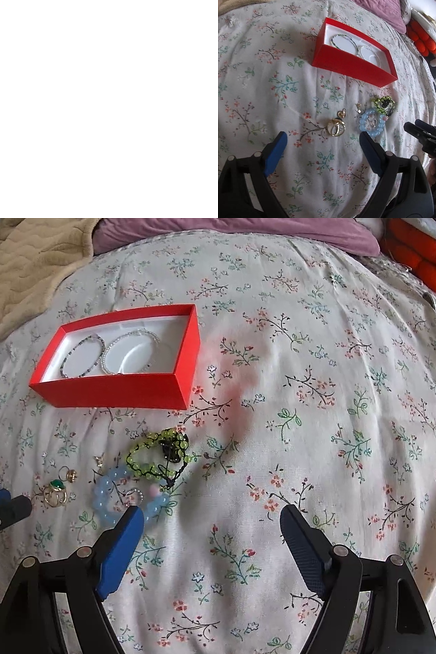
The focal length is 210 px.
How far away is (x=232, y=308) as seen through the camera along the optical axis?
24.3 centimetres

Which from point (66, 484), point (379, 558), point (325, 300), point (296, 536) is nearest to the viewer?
point (296, 536)

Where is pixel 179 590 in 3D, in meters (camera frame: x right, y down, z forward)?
(-0.030, 0.124, 0.138)

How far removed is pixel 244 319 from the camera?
23.5 cm

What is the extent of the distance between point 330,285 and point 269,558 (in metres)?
0.384

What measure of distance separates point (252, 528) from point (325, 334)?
238mm

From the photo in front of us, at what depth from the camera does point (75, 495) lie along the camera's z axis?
176mm

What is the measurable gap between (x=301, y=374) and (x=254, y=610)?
0.732 feet

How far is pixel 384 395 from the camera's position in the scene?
191mm

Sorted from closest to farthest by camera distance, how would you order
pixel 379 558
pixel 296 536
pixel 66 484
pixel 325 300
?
1. pixel 296 536
2. pixel 379 558
3. pixel 66 484
4. pixel 325 300

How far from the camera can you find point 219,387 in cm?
21.2

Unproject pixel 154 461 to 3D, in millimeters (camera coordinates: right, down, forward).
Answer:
(-56, 22, 182)

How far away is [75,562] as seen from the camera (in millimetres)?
57

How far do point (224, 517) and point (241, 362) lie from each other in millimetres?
154

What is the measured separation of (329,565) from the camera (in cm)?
6.2

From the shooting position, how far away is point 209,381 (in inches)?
8.47

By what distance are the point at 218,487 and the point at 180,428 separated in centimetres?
6.7

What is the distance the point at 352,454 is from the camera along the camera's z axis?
0.170 metres

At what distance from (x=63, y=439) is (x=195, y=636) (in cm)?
23.9

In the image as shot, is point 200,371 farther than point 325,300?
No

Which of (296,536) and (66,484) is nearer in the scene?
(296,536)

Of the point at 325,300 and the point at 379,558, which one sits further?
the point at 325,300

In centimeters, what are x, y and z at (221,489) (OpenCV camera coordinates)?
(0.3, 4.2, 16.7)
